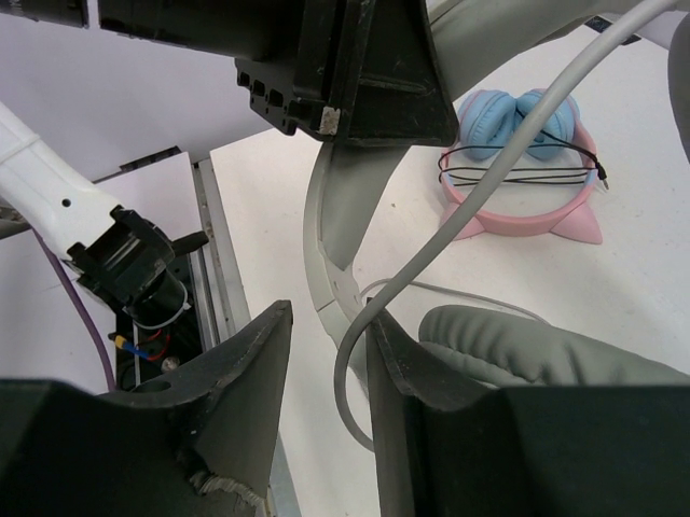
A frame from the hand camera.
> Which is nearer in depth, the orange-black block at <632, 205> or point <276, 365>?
can't see any orange-black block
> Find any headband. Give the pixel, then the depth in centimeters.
<323, 259>, 17.3 centimetres
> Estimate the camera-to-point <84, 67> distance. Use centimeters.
55.4
